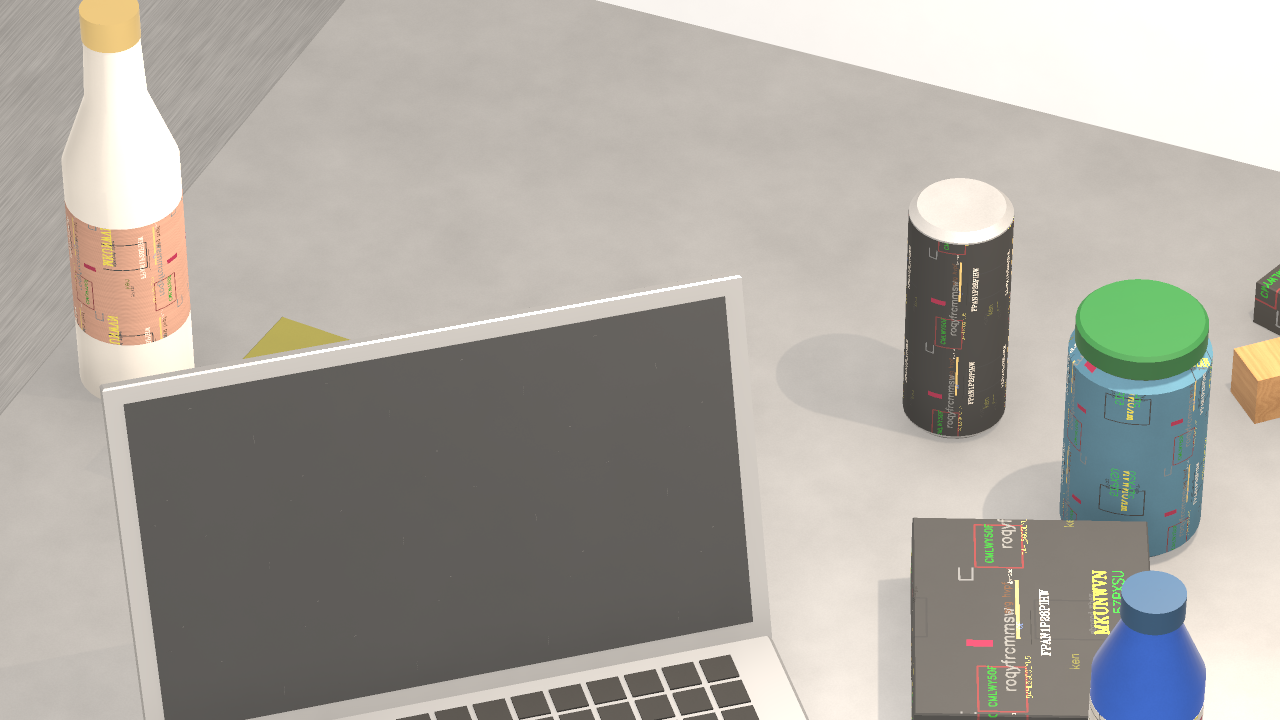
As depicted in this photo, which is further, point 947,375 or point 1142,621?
point 947,375

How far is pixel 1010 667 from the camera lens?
2704mm

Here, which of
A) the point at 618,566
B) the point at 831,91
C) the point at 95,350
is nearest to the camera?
the point at 618,566

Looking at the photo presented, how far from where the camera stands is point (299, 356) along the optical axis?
8.689 ft

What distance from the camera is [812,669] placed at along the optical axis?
9.065 feet

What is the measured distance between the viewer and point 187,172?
4381mm

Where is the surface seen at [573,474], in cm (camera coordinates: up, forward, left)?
(-5.5, 270.6, 3.2)

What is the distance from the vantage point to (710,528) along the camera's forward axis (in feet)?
8.974

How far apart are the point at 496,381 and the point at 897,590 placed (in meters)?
0.258

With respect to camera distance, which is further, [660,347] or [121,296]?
[121,296]

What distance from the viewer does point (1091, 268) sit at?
3011 millimetres

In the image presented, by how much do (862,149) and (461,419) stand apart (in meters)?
0.485

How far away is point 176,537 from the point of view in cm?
266.3

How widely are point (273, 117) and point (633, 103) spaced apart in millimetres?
200

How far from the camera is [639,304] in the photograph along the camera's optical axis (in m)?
2.685

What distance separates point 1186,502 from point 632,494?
29.0cm

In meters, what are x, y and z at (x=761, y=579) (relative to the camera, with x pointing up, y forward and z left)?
(-0.107, 2.753, -0.059)

